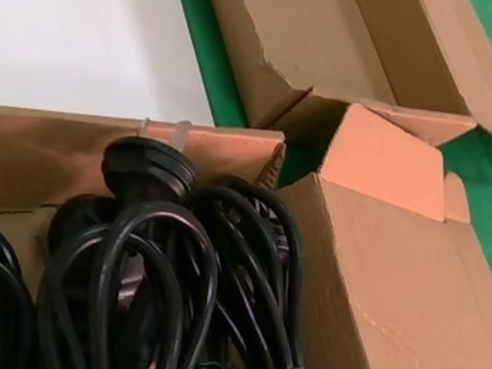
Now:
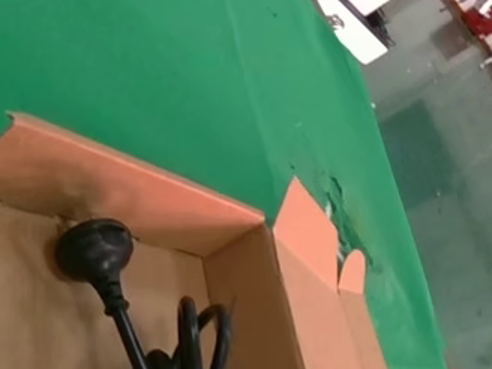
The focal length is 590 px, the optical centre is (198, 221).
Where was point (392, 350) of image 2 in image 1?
[486, 16]
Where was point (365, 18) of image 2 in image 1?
out of view
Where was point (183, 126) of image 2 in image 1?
out of view
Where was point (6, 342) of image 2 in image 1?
out of view
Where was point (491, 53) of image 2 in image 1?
out of view
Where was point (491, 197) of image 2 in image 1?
out of view
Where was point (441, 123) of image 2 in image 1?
out of view
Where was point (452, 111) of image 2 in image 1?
out of view
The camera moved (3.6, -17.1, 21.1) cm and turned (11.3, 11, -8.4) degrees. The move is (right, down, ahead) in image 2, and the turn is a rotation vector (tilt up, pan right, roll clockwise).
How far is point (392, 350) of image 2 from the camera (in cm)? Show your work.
In image 1: (486, 16)
Lens distortion: small
Corrected for the turn = (486, 16) rotated by (-11.3, -11, 8.4) degrees = (364, 180)
Parallax in y = 180 - 350 = -170 px
Pixels from centre = 180 - 221 = -41 px
Depth = (focal length * move down - pixels from centre * move ahead) / parallax = (590 * (-17.1) - (-41) * 21.1) / (-170) = (-10089 - (-865.1)) / (-170) = -9223.9 / (-170) = 54.3 cm
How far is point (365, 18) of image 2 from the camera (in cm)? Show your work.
In image 1: out of view, so can't triangulate
Depth by eye: about 282.4 cm
